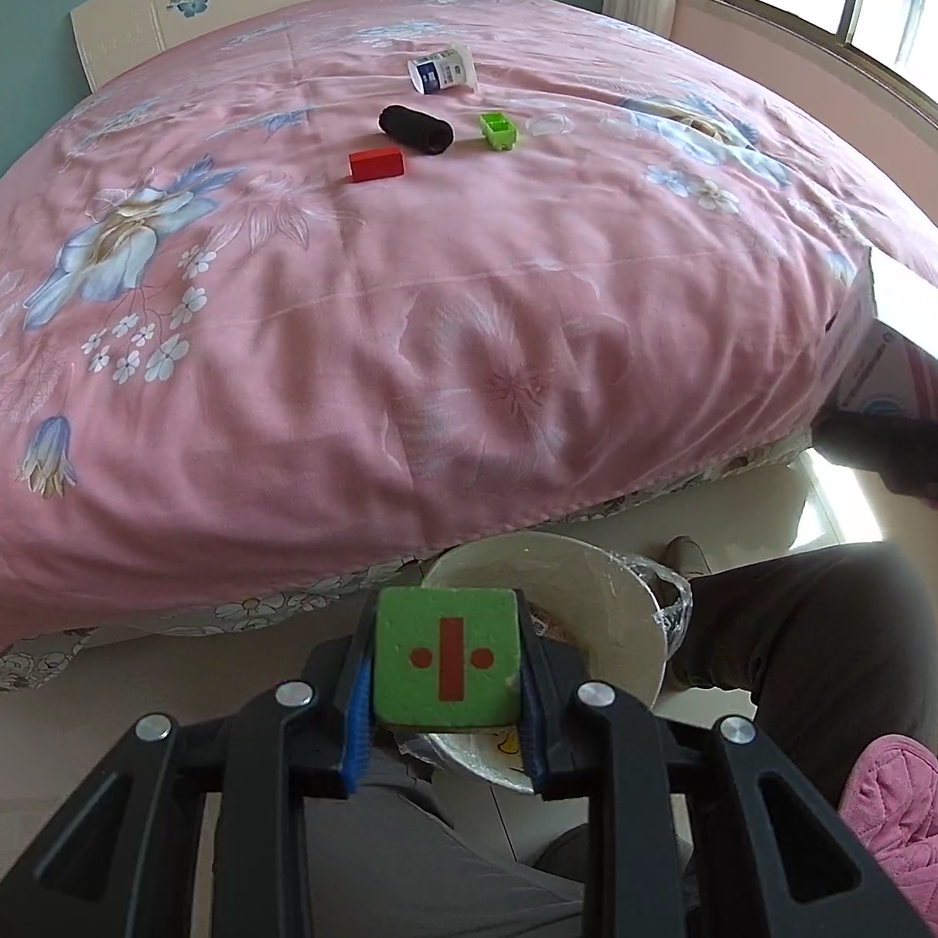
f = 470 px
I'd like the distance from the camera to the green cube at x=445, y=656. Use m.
It's about 0.091 m away.
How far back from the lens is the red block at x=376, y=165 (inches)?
Close to 11.6 in.
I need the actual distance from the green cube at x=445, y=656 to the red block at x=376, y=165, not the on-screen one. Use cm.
That's roughly 34.9 cm.
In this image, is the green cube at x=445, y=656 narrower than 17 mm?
nope
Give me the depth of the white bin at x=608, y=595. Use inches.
The white bin at x=608, y=595 sits about 17.0 in away.
